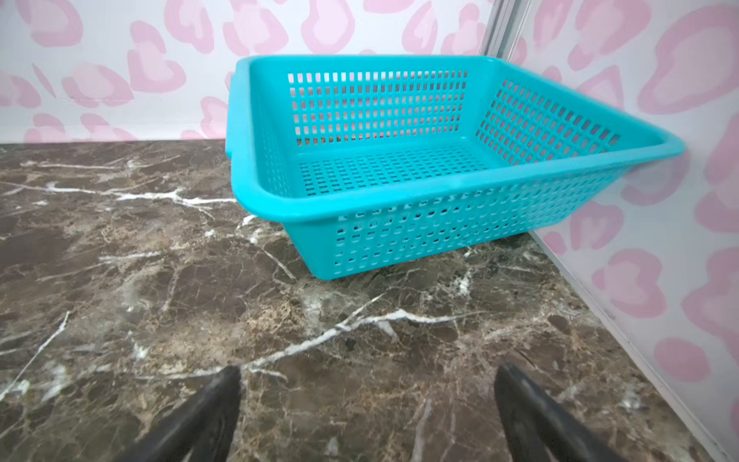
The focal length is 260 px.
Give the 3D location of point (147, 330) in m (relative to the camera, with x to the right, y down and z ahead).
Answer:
(-0.156, 0.066, 0.183)

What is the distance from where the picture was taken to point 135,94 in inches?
13.81

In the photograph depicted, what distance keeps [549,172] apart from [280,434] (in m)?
0.220

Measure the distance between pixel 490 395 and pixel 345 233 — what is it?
0.139 metres

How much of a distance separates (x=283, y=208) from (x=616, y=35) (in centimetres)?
35.7

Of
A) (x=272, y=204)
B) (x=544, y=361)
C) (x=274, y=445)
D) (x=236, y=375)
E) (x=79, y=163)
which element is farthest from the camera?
(x=79, y=163)

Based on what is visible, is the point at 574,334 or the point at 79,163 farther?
the point at 79,163

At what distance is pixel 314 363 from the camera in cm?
17.7

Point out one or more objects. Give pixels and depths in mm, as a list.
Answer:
- blue basket (399, 240): 196 mm

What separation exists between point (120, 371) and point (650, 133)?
43.5 cm

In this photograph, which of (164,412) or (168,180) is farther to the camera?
(168,180)

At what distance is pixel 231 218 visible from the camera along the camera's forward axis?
265 millimetres

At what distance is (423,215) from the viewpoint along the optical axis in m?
0.178

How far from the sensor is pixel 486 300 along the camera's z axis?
0.221m

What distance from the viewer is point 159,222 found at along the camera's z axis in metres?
0.253

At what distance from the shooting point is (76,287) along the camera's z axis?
0.661 ft

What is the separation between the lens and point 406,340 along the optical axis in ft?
0.630

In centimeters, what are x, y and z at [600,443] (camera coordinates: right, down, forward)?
(5.5, 4.7, 6.1)
